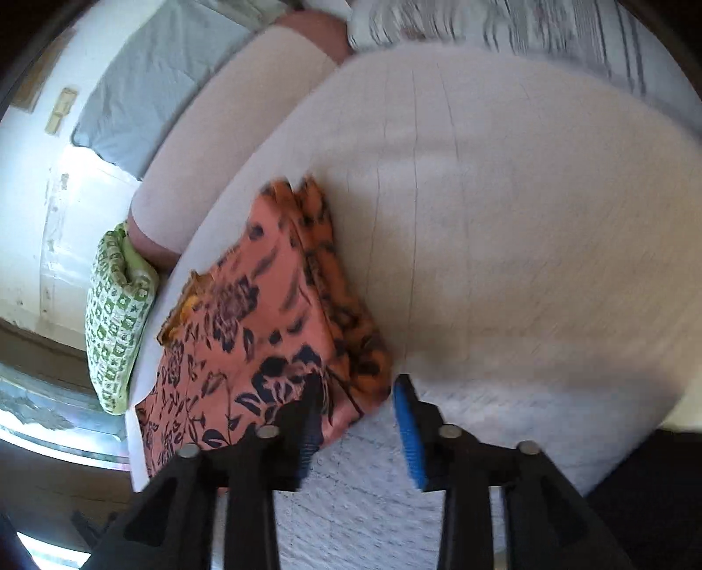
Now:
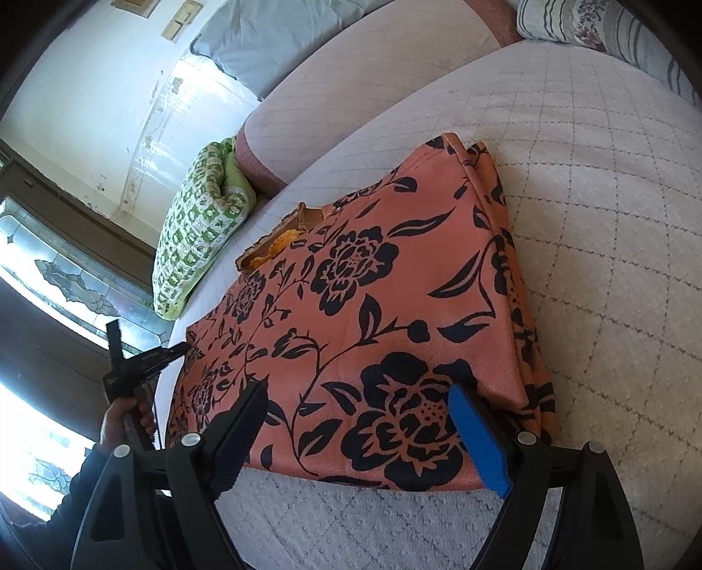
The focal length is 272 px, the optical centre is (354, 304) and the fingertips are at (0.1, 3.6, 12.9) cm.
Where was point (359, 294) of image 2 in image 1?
[240, 329]
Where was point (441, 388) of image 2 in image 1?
[300, 372]
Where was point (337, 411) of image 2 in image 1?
[251, 416]
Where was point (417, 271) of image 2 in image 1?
[269, 297]
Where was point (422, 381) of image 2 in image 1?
[285, 371]
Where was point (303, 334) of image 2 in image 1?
[216, 373]
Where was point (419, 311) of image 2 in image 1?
[274, 324]
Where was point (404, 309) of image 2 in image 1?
[265, 326]
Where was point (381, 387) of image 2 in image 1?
[265, 386]
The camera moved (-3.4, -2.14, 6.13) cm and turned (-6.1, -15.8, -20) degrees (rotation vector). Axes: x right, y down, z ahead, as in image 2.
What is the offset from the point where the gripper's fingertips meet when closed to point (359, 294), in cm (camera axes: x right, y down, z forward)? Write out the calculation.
Same point in image 1: (240, 329)
Lens distortion: too large to triangulate
Depth by eye ≈ 16.2 cm
Right of the camera = (x - centre x) × depth / focal length = (359 - 354) × 16.2 / 272 = 0.3 cm
Down from the camera = (y - centre y) × depth / focal length = (294 - 304) × 16.2 / 272 = -0.6 cm
Offset = (right, down, depth) - fingertips = (0.3, -0.6, 16.2) - (0.1, 3.6, 12.9) = (0.2, -4.2, 3.3) cm
Between the fingers? no
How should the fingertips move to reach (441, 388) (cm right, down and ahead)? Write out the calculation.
Same point in image 1: (300, 372)
Lens distortion: too large to triangulate
Depth by eye ≈ 11.2 cm
Right of the camera ≈ 3.8 cm
Down from the camera ≈ 3.7 cm
Offset = (right, down, depth) - fingertips = (3.8, 3.7, 11.2) - (0.1, 3.6, 12.9) = (3.7, 0.1, -1.7) cm
Between the fingers? maybe
